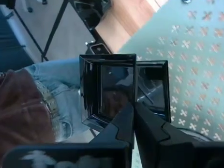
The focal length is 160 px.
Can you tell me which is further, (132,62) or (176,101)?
(176,101)

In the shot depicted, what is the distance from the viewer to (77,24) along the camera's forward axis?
1609 millimetres

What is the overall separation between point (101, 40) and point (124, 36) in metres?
0.067

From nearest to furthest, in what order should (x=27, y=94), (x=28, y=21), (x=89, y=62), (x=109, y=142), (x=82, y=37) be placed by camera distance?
(x=109, y=142) < (x=89, y=62) < (x=27, y=94) < (x=82, y=37) < (x=28, y=21)

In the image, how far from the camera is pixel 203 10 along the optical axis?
0.116 meters

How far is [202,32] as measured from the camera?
122 mm

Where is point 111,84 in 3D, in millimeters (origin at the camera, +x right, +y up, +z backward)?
(0, 0, -142)

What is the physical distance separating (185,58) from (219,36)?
0.103ft

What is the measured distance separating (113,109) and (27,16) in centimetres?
254.1

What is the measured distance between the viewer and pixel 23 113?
0.477 meters

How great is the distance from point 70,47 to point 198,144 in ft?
6.129

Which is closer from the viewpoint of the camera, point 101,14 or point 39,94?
point 101,14

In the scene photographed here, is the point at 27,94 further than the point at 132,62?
Yes

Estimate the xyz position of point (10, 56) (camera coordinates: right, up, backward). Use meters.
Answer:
(-1.461, 0.390, -2.356)

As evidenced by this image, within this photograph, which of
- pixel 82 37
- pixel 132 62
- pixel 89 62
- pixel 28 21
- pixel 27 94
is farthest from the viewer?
pixel 28 21

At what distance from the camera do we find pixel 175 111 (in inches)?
6.30

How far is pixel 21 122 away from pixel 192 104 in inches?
18.53

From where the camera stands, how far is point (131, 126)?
0.238ft

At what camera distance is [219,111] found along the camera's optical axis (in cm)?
13.2

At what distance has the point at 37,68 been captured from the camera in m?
0.647

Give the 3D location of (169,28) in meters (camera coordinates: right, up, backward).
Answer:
(0.051, 0.050, -0.137)

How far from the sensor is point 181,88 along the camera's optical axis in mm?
148

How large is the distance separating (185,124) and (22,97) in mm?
502
